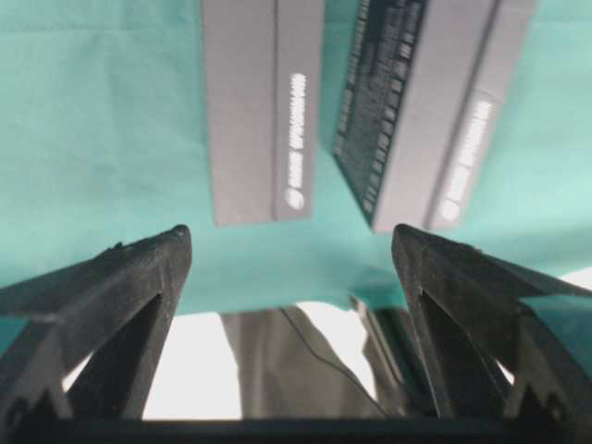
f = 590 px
Checking pixel (310, 292) against pixel (92, 375), the one with less depth is pixel (92, 375).
Checking pixel (236, 33) against pixel (229, 268), the one with less depth is pixel (236, 33).
Checking pixel (91, 231) against pixel (411, 134), the one with less depth is pixel (411, 134).
Relative to the camera, pixel (64, 30) sits at a depth of 0.32m.
distance from pixel (91, 231) to pixel (236, 33) is roughly 0.20m
The 3D distance between pixel (411, 134) and pixel (92, 375) comes to 0.22m.
Pixel (229, 268) lies at a distance from pixel (310, 292) of about 0.07m.
